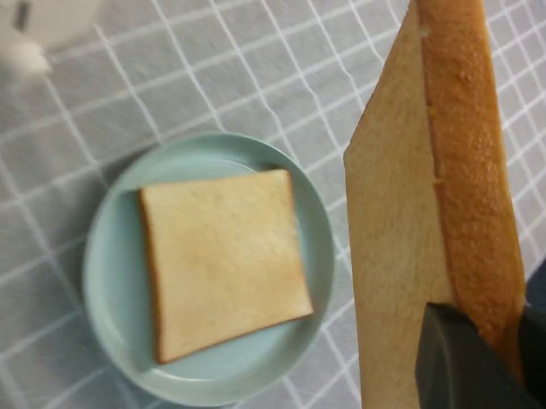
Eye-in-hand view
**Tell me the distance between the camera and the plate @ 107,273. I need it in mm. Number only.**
315

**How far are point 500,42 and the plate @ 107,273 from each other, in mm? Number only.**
565

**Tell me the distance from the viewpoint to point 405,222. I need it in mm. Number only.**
134

